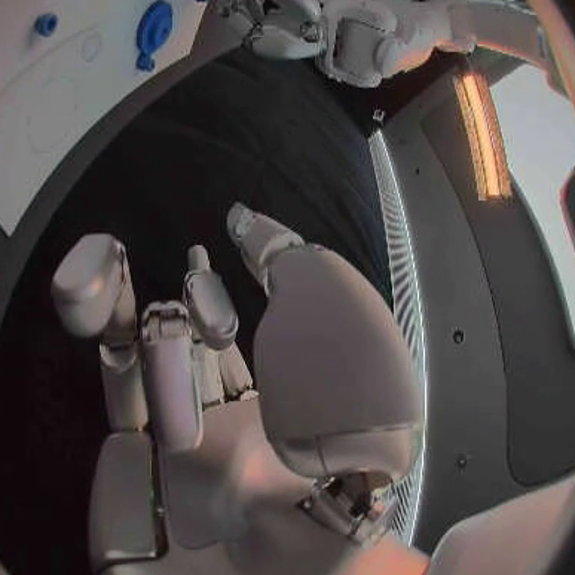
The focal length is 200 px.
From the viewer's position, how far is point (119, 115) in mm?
185

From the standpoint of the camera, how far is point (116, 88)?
0.14 m

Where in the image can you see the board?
(55, 60)

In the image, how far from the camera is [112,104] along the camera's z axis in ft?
0.49

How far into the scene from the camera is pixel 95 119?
137 mm
